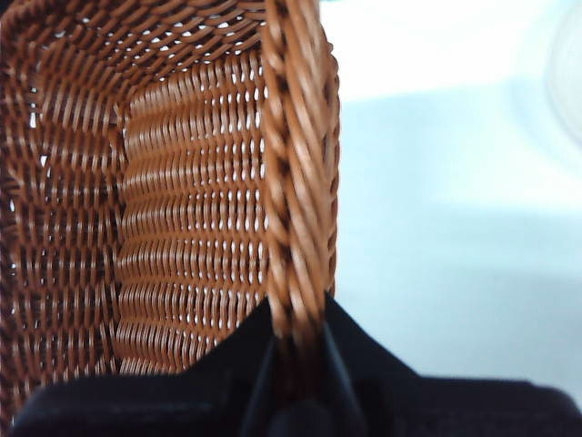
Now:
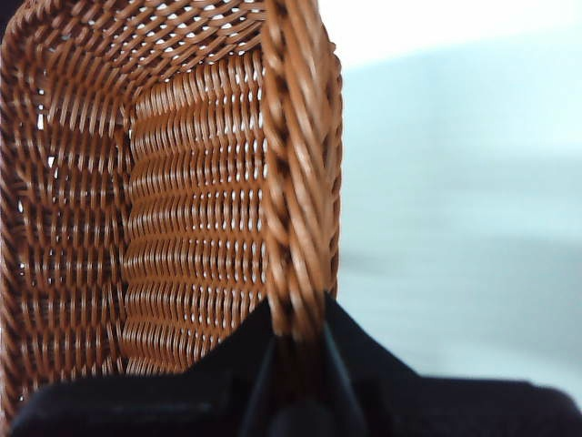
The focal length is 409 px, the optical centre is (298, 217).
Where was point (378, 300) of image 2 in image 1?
hidden
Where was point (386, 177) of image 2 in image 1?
hidden
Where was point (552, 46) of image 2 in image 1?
[433, 126]
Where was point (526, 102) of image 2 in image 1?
[413, 170]
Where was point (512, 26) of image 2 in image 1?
[403, 109]
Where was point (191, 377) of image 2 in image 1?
on the gripper
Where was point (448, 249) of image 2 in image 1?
[353, 293]
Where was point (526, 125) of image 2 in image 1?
[414, 188]
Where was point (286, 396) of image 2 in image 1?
on the gripper
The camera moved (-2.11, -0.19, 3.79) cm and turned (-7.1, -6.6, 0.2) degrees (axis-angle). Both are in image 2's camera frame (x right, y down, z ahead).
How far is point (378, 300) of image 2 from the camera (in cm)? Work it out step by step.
Same point in image 1: hidden, so can't triangulate
Depth by eye ≈ 28.2 cm
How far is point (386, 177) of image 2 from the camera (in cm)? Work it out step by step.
Same point in image 1: hidden, so can't triangulate
Depth by eye ≈ 30.4 cm
